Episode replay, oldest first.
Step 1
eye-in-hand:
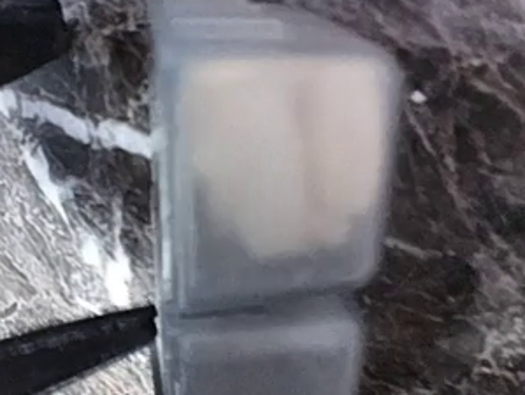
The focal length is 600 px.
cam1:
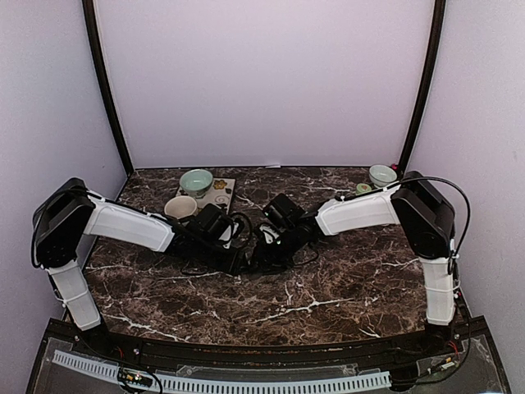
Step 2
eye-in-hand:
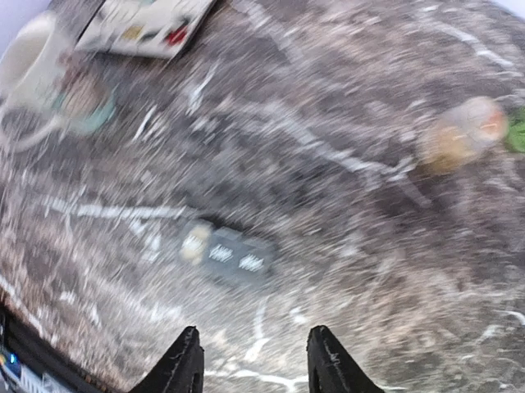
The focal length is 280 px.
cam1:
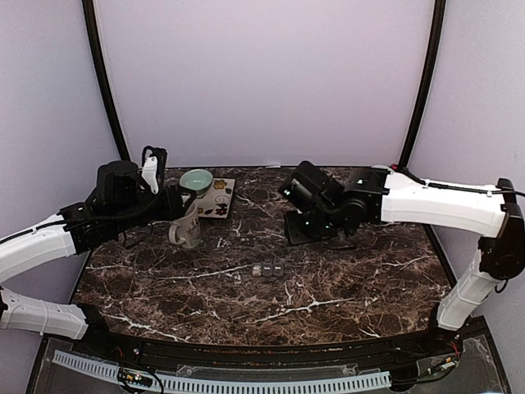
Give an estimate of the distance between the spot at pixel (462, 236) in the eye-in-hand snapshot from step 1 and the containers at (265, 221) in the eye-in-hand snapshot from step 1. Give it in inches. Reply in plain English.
Approximately 1.2 in.
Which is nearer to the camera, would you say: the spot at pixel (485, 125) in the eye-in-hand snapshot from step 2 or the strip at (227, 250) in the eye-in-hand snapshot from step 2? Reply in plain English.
The spot at pixel (485, 125) in the eye-in-hand snapshot from step 2 is closer.
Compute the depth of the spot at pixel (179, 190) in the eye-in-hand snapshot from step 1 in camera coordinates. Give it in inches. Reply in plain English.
The depth is 2.3 in.
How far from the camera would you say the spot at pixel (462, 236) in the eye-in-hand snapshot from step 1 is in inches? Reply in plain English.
The spot at pixel (462, 236) in the eye-in-hand snapshot from step 1 sits about 3.0 in away.
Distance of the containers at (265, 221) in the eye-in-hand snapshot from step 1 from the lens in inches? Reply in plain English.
Depth: 2.4 in.
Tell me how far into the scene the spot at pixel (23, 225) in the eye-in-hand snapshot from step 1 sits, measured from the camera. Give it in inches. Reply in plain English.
That's 5.6 in.
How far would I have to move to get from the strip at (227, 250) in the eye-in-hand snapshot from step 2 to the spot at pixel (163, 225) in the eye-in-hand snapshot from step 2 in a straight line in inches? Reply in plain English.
I get 2.9 in.
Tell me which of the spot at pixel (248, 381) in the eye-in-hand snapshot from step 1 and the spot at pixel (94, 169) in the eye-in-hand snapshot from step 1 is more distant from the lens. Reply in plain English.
The spot at pixel (94, 169) in the eye-in-hand snapshot from step 1 lies farther out.
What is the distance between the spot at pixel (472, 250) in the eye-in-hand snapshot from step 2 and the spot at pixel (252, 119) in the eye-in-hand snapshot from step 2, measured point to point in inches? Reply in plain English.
I get 10.9 in.
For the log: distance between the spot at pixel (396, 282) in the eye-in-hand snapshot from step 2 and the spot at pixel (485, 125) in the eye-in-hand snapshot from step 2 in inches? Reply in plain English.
Estimated: 6.5 in.
